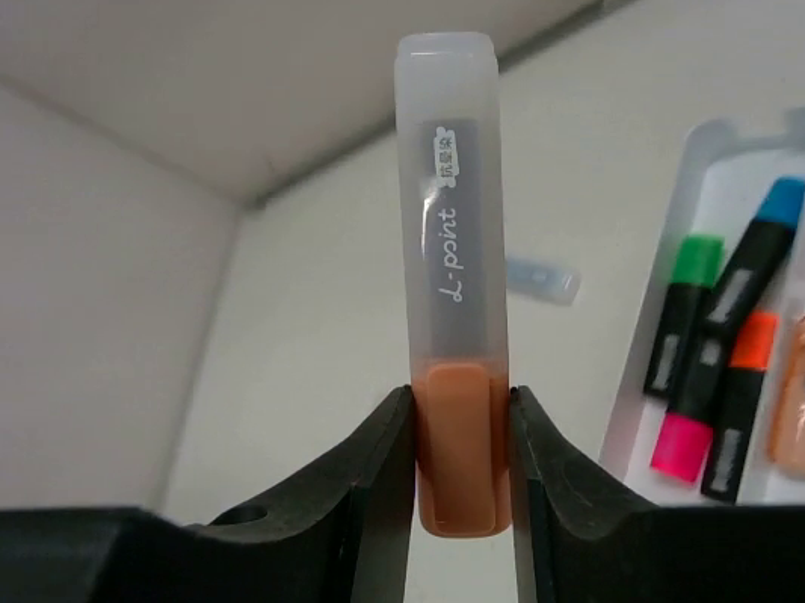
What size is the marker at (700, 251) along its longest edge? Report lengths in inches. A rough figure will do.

4in

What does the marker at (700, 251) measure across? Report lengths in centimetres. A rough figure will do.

2cm

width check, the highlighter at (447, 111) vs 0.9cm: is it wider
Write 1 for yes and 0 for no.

1

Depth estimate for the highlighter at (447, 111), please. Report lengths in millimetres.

125mm

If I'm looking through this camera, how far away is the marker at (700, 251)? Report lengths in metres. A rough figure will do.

0.36m

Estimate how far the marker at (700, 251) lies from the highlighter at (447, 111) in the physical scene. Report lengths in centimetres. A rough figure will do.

27cm

